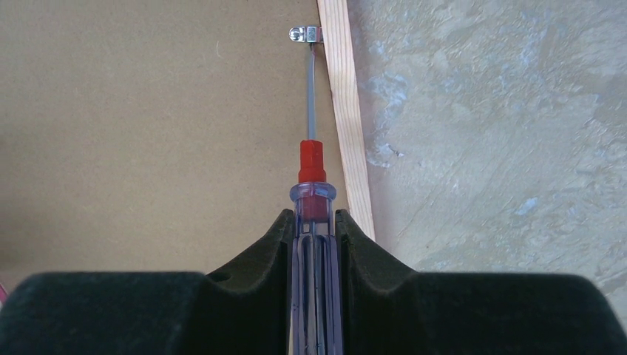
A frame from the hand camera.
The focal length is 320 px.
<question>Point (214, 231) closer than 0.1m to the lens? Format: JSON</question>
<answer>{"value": false}</answer>
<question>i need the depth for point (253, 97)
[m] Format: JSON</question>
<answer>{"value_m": 0.195}</answer>
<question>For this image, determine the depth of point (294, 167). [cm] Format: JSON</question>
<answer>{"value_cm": 21.1}</answer>
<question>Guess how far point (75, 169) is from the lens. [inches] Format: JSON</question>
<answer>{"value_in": 8.8}</answer>
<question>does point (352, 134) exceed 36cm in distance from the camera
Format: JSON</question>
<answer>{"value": false}</answer>
